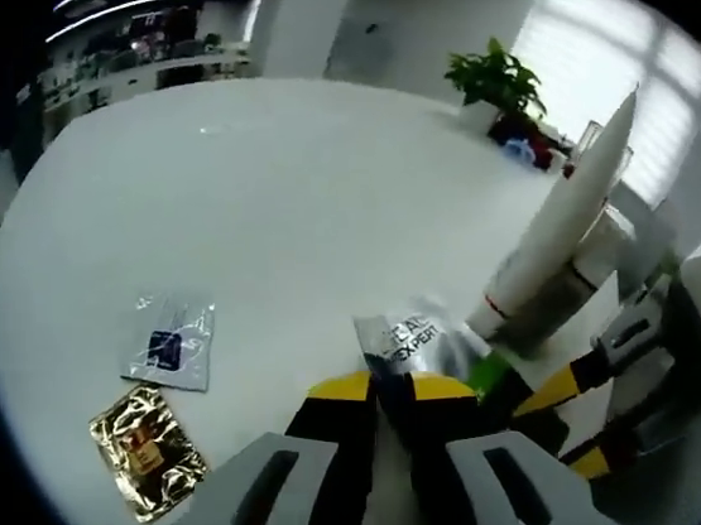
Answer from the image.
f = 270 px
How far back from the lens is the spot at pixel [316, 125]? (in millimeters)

Depth: 424 millimeters.

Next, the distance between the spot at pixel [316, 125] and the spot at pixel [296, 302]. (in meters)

~0.369 meters

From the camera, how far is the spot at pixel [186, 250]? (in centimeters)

Its depth is about 17.7 centimeters.

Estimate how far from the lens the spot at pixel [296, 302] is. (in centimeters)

Estimated at 16.8 centimeters.

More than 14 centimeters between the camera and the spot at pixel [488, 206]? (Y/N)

Y.

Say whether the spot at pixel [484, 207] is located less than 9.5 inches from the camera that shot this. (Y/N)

N.

